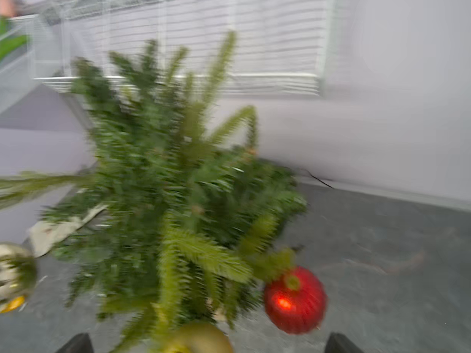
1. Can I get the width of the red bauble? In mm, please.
52 millimeters
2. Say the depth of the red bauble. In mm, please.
212 millimeters
